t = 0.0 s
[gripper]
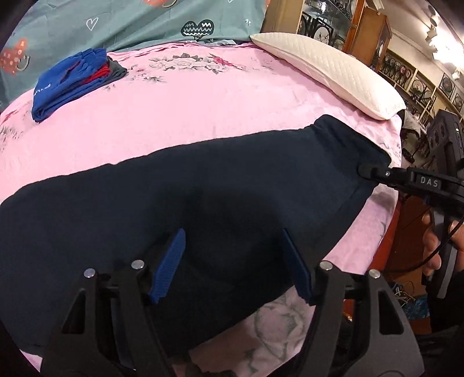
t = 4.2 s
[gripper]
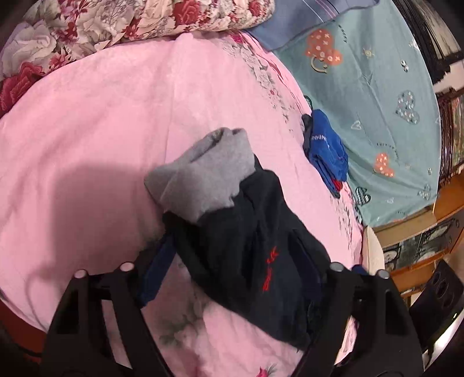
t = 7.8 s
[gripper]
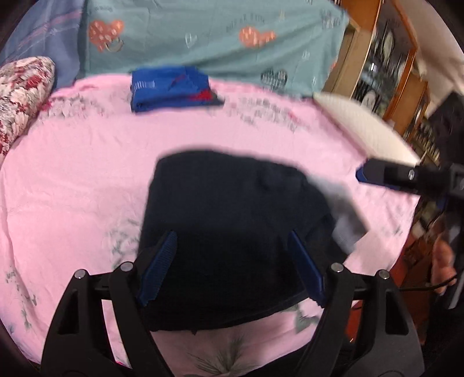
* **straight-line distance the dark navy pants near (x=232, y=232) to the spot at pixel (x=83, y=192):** 0.219 m
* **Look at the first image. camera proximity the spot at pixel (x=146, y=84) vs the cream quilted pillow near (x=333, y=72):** the spot at pixel (x=146, y=84)
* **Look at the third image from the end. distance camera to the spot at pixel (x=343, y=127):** 0.208 m
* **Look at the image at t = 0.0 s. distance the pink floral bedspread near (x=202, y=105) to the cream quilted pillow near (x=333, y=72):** 0.482 m
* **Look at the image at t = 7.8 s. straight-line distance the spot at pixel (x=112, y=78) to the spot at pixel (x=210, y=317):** 0.693 m
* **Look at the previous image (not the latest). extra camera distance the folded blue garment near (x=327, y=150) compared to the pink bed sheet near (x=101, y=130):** 0.327 m
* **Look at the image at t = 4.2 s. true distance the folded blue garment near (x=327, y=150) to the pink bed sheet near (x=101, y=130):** 0.489 m
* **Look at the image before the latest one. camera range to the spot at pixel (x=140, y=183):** 0.118 m
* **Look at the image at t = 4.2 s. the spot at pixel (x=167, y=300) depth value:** 0.096 m
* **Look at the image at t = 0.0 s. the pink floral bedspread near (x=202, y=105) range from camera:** 0.265 m
